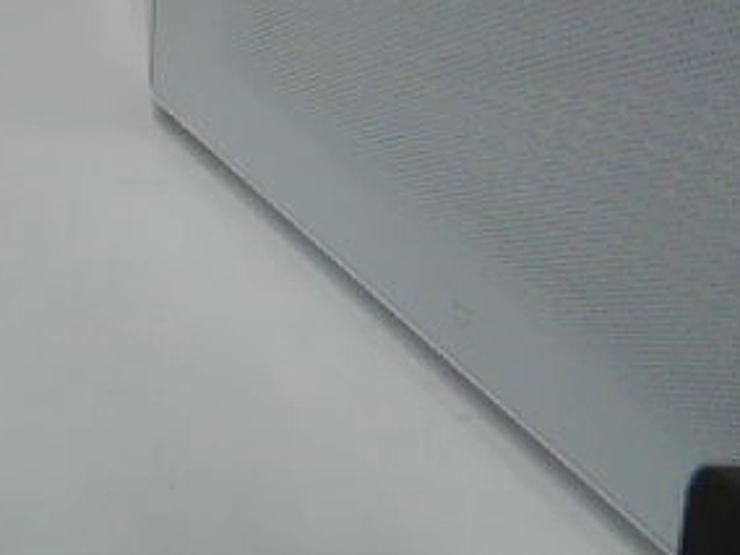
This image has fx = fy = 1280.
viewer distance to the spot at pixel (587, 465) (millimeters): 436
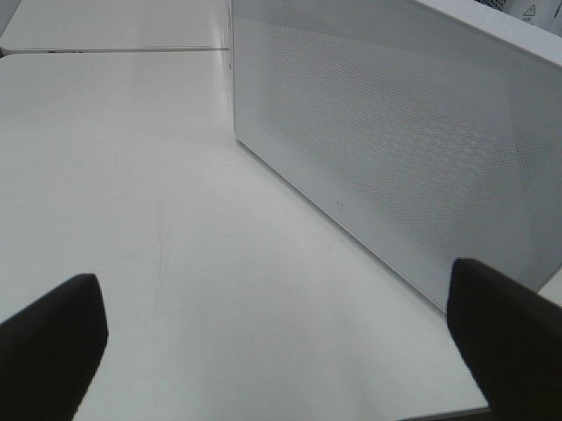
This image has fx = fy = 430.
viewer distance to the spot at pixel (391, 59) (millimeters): 311
